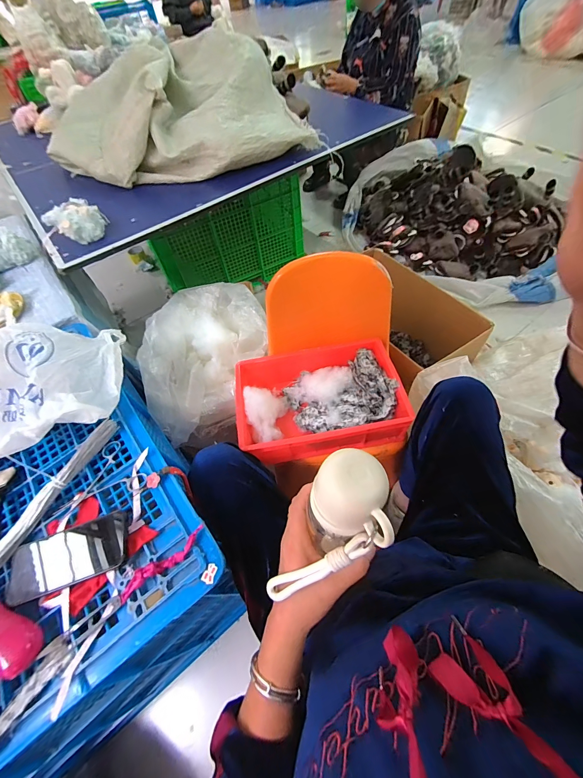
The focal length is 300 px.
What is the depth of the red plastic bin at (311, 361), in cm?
72.2
